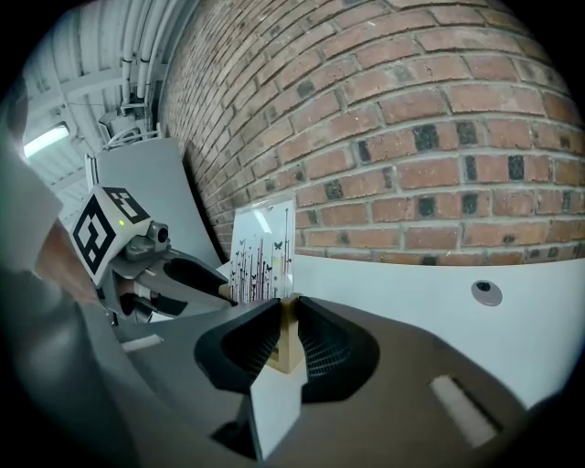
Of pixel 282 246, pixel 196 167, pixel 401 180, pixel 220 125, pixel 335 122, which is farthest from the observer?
pixel 196 167

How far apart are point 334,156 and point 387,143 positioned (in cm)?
10.5

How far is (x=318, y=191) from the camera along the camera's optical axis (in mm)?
310

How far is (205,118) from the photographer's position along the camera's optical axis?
468 mm

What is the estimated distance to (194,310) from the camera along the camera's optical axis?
0.102 meters

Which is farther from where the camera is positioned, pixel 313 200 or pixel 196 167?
pixel 196 167

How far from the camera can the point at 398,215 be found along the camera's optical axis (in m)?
0.222

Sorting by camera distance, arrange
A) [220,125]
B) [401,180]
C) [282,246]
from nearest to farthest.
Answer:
[282,246] → [401,180] → [220,125]

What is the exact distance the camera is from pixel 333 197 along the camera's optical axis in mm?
294

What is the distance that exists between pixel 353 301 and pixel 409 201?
20.4 cm

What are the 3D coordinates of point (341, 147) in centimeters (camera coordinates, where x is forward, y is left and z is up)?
(23.8, -10.1, 16.6)

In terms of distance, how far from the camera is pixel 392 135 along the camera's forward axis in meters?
0.174

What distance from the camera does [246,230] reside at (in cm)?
14.2

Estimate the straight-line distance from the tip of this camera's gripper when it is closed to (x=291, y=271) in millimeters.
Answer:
22

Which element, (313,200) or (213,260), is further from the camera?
(213,260)

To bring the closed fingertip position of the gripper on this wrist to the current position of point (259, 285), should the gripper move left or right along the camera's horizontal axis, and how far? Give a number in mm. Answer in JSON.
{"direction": "left", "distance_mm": 22}

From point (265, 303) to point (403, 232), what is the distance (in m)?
0.277

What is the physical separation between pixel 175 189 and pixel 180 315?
0.847m

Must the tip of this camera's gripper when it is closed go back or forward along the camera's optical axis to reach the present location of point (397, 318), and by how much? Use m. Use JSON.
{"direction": "forward", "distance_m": 0.041}

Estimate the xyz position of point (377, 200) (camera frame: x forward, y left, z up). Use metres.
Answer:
(0.238, -0.168, 0.061)

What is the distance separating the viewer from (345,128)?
0.708ft

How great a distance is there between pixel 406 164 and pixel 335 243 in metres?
0.232

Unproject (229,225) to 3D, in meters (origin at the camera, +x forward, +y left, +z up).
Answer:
(0.687, 0.317, 0.034)

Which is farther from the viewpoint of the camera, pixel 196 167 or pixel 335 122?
pixel 196 167

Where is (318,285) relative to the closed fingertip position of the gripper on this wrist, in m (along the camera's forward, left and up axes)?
(0.170, -0.066, -0.061)

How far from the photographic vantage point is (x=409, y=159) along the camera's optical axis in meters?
0.173

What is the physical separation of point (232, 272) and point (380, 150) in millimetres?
301
